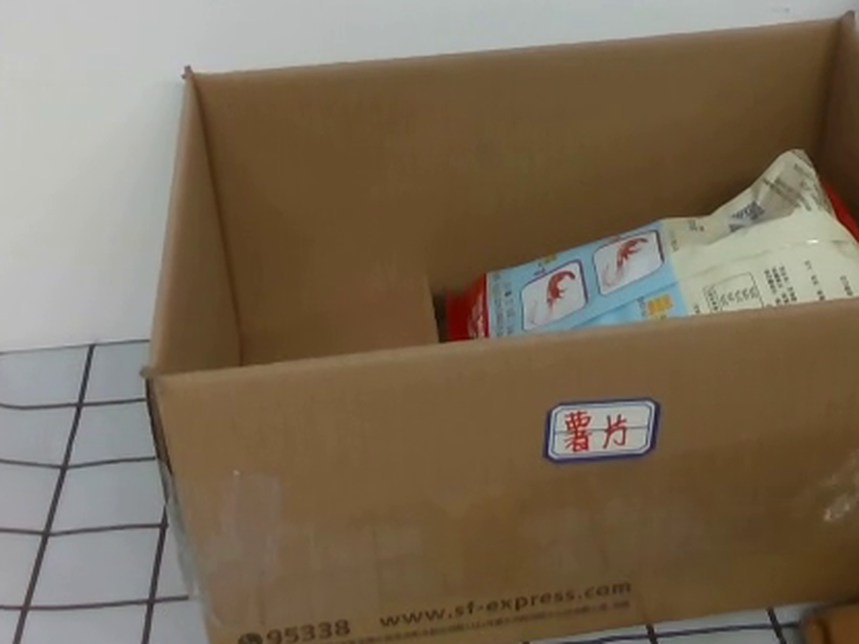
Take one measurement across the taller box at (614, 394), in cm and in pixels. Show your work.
True size ≈ 25.1 cm
Endpoints: (585, 46), (634, 621)
Size in pixels = √((634 − 585)² + (621 − 46)²) = 577 px
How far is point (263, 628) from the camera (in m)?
0.447
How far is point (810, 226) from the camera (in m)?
0.510
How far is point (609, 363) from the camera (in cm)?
40.0
